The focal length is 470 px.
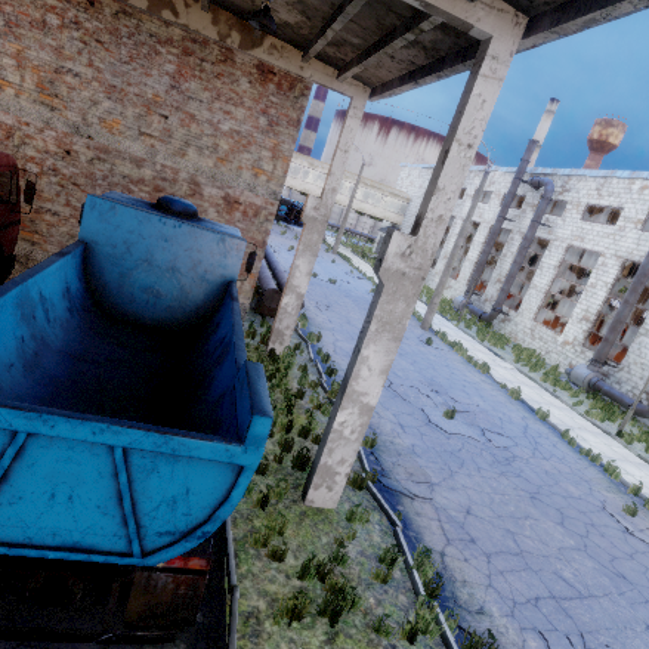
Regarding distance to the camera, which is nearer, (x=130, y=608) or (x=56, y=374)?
(x=130, y=608)

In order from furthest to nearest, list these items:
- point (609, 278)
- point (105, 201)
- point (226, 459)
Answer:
point (609, 278) > point (105, 201) > point (226, 459)

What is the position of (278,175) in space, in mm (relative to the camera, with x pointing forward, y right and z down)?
(13749, -1304, -4252)

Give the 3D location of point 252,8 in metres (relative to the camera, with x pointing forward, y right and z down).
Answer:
(10.82, -1.61, -7.02)

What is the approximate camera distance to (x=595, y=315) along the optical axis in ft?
85.3

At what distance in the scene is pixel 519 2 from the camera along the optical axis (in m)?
6.20

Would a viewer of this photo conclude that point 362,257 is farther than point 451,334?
Yes

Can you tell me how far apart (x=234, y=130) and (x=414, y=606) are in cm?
1198

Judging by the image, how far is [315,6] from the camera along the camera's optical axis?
9.20 meters

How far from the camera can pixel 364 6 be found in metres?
8.29

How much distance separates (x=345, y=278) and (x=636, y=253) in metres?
17.4

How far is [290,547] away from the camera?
7.07 metres

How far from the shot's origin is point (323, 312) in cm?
2204

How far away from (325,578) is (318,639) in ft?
2.95

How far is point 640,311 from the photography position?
1722 inches

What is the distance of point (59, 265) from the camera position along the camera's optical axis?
6988mm

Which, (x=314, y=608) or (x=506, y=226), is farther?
(x=506, y=226)

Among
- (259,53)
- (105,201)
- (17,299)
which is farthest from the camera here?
(259,53)

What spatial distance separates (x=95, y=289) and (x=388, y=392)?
9183 mm

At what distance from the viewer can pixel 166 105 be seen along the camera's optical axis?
497 inches

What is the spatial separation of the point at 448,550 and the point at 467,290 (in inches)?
1180

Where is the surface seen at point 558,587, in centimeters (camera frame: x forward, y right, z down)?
(820, 415, 468)

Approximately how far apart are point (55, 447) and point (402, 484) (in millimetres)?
7706
